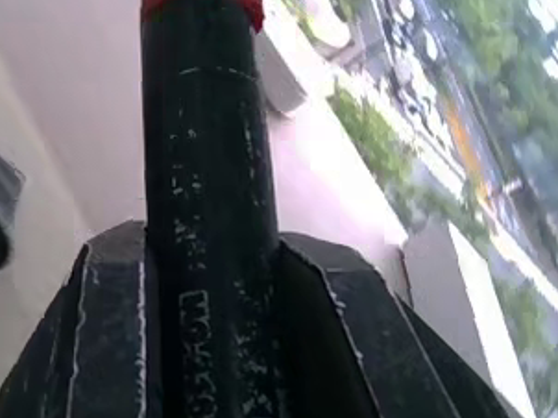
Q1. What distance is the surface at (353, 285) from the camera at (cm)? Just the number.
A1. 7.7

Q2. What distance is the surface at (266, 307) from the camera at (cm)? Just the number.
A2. 7.9

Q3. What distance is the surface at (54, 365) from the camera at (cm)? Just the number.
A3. 6.4

